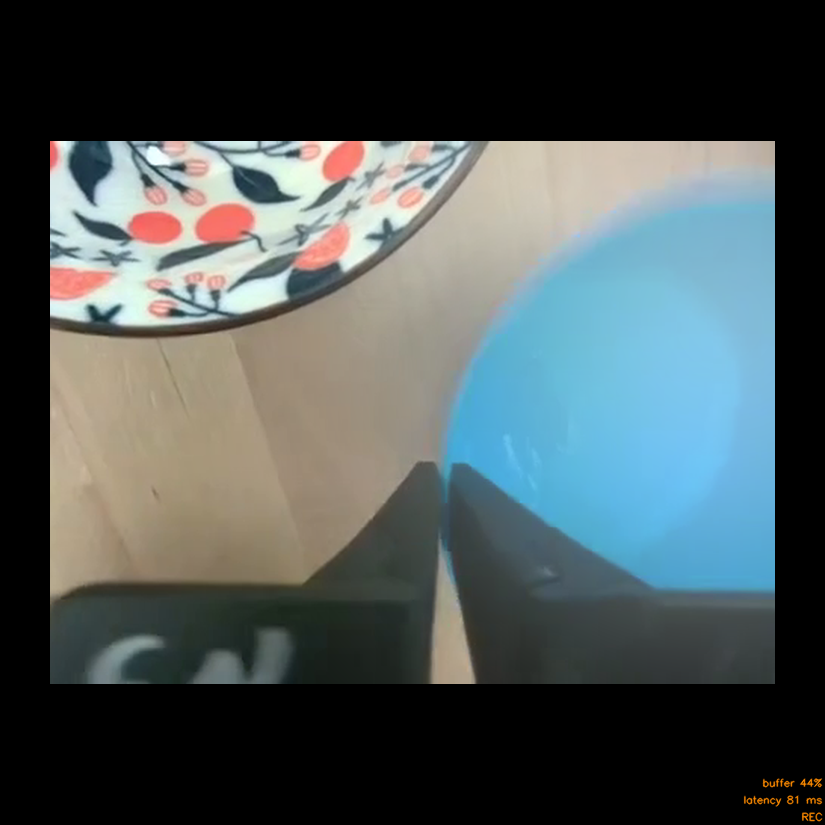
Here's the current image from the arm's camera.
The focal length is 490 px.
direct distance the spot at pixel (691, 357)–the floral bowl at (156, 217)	14.1 centimeters
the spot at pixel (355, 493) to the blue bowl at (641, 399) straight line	8.7 centimeters
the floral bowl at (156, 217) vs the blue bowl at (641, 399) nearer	the floral bowl
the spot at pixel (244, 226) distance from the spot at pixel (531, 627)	9.3 centimeters
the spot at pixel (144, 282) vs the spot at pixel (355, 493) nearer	the spot at pixel (144, 282)
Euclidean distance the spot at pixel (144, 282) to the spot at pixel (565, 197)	11.6 centimeters
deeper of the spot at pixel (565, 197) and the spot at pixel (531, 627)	the spot at pixel (565, 197)
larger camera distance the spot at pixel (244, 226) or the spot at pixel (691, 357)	the spot at pixel (691, 357)
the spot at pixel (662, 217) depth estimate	10.5 centimeters
